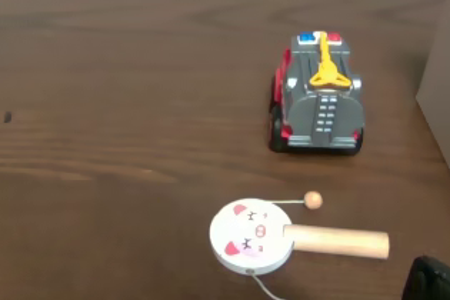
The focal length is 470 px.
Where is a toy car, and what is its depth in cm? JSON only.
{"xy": [316, 103], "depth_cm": 30.6}
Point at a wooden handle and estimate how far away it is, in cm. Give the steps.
Position in the image: (335, 240)
Endpoints: (284, 237), (389, 246)
Apparent size = √((389 − 284)² + (246 − 237)²) = 105 px
True size ≈ 5.9 cm
Depth = focal length × true size / apparent size = 470 × 5.9 / 105 = 26.4 cm
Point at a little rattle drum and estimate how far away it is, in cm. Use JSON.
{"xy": [255, 237], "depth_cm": 27.9}
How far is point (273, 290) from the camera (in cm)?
26.0
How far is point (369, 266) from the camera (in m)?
0.267
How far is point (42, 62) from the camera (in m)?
0.478
